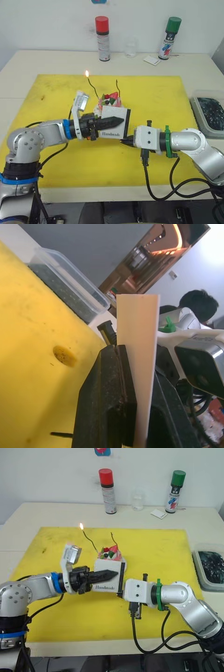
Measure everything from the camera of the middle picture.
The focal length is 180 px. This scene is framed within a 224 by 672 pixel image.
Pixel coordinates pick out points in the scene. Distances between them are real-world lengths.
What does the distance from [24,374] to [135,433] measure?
0.548 feet

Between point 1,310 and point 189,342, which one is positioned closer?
point 189,342

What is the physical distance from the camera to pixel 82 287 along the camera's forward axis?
487 millimetres

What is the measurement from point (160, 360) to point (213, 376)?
0.042 meters

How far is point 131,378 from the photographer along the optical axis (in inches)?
2.62

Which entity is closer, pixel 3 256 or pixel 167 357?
pixel 167 357

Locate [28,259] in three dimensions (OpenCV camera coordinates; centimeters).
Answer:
(-20.0, -18.4, 43.5)

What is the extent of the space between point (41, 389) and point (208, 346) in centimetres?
16.7

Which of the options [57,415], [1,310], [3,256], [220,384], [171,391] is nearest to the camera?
[171,391]

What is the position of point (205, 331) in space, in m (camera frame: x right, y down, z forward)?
(0.074, -0.004, 0.149)

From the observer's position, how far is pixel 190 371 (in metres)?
0.151

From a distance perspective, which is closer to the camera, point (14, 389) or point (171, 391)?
point (171, 391)

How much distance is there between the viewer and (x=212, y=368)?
12.9 centimetres

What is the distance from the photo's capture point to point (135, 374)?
0.211ft

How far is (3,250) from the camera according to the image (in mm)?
344

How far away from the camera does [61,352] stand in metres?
0.265

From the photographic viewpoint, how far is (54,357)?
248 mm

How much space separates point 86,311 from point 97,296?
105 millimetres

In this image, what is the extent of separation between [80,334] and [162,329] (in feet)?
0.593

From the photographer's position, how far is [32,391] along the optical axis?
0.615 ft

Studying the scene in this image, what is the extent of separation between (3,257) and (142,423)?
379mm

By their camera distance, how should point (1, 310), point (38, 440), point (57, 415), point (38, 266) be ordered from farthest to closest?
point (38, 266) → point (1, 310) → point (57, 415) → point (38, 440)

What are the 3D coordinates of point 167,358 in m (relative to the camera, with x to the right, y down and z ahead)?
(0.048, 0.020, 0.163)
